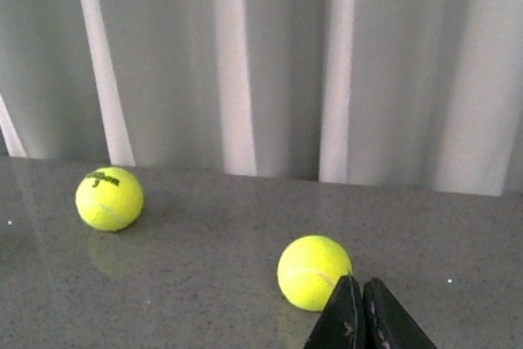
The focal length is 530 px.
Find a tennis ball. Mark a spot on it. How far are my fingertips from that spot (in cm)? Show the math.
Where the fingertips would meet: pixel (347, 292), depth ≈ 10.0 cm
Tennis ball: pixel (110, 198), depth ≈ 54.7 cm
Forward = object depth − fingertip depth = 54.7 − 10.0 = 44.7 cm
Right of the fingertips ≈ -20.9 cm
Down from the fingertips ≈ 0.4 cm
Total distance = √(forward² + right² + down²) = √(44.7² + (-20.9)² + 0.4²) = 49.3 cm
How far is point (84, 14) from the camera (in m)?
0.582
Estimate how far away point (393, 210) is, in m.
0.630
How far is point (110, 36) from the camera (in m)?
0.594
